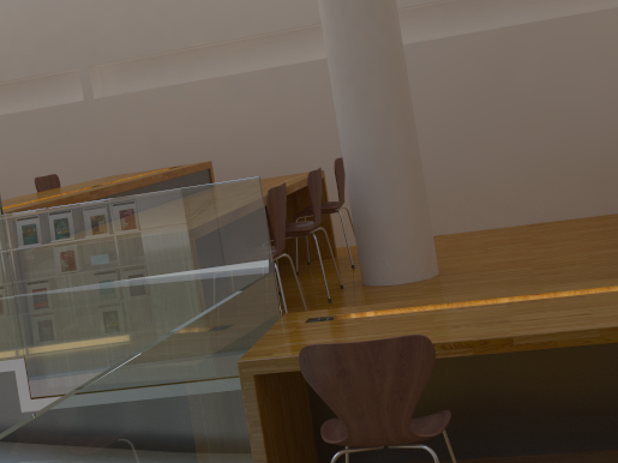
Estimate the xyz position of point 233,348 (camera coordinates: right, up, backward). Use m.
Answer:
(-0.26, -0.40, -3.66)

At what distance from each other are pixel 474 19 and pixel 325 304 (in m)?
3.03

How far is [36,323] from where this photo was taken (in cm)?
433

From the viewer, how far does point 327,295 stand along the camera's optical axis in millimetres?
5880

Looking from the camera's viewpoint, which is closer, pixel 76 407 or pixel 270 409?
pixel 76 407

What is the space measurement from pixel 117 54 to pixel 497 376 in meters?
4.88

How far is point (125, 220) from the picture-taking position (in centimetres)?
424

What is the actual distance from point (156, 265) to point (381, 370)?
4.71 feet

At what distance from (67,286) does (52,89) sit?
174 inches

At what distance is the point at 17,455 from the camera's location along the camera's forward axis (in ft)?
7.56

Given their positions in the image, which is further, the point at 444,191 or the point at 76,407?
the point at 444,191

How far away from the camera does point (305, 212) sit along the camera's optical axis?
679cm

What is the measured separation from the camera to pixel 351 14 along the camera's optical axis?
576 cm

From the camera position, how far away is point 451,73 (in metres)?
7.58

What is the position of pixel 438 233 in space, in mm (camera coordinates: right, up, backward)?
(913, -7, -7743)

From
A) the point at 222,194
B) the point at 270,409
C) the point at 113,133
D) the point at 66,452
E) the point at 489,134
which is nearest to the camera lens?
the point at 66,452

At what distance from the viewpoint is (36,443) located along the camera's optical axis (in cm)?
239

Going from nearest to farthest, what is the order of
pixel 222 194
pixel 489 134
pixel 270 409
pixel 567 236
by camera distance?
pixel 270 409
pixel 222 194
pixel 567 236
pixel 489 134

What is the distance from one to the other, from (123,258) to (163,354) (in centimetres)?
123

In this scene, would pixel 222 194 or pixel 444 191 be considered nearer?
pixel 222 194

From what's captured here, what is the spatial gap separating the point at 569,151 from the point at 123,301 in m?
4.19

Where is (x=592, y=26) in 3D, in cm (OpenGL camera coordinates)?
(191, 139, -737)

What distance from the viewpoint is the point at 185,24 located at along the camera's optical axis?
7873 millimetres
